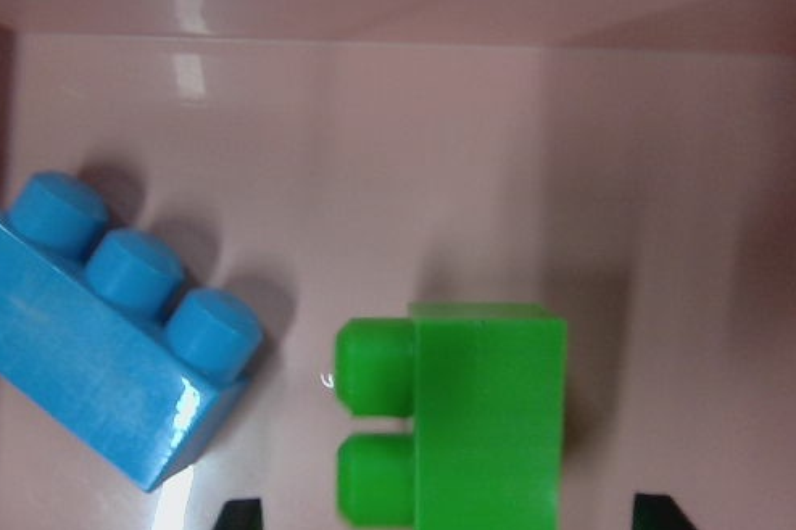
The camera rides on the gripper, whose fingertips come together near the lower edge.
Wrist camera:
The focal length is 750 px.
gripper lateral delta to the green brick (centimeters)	right by 1
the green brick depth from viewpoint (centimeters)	19
